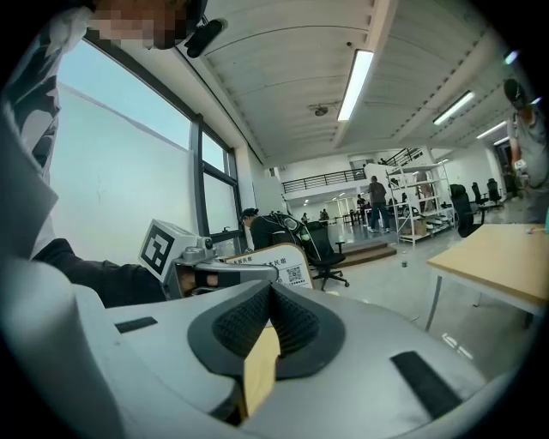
what is distance of the spot at x=286, y=113 to the camera
1.81 meters
Which is nearer to the camera, would you say: the spot at x=244, y=272 or the spot at x=192, y=177?
the spot at x=244, y=272
What distance is the printed code near x=295, y=274 from the camera at?
0.17 meters
Depth to the spot at x=387, y=165, please.
3.70 meters
Let me know the depth of the spot at x=274, y=129.
2.20 meters
The spot at x=186, y=277 is how far from the camera?
0.15 meters
In this picture, how far from the camera is the spot at x=314, y=262?
1.67 meters
